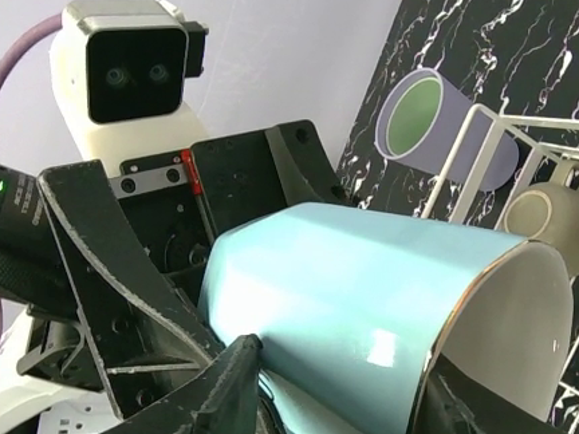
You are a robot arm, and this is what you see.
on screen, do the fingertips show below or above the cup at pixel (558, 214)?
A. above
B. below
B
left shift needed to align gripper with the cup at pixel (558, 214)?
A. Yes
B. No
B
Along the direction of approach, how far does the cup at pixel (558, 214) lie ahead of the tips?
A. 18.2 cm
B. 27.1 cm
A
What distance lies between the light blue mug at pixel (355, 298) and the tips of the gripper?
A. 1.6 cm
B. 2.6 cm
B
